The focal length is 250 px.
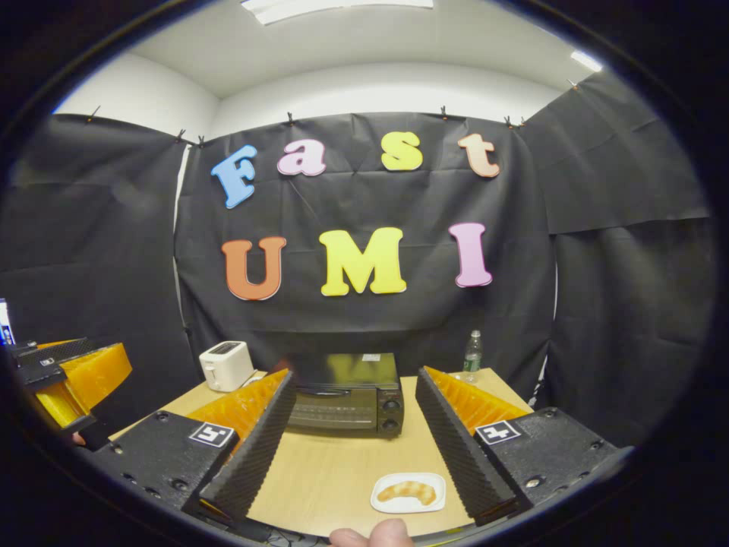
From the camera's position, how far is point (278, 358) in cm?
96.9

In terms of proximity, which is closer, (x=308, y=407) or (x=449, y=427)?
(x=449, y=427)

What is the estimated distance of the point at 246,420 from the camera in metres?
0.080

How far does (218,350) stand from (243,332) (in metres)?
0.229

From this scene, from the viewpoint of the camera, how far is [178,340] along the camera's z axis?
83.5 centimetres

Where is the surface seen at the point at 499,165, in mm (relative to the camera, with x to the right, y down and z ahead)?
(688, -615, 988)

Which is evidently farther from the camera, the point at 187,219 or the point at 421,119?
the point at 421,119

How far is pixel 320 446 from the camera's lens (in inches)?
17.85

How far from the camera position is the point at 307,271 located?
0.989m

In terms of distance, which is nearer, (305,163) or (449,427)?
(449,427)

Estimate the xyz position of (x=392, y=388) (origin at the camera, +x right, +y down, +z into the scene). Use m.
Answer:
(0.065, 0.282, 0.476)

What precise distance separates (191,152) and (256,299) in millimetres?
965

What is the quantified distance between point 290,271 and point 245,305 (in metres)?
0.270

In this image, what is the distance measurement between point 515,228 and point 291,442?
4.104 feet

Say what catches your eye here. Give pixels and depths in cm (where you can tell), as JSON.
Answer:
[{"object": "oven", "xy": [345, 402], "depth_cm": 48.1}, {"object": "plastic bottle", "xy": [471, 354], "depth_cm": 76.7}, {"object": "small white plate", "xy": [389, 503]}]

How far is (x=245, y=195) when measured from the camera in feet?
3.166

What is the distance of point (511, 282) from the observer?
0.966m

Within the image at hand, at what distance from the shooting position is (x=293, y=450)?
42.5cm
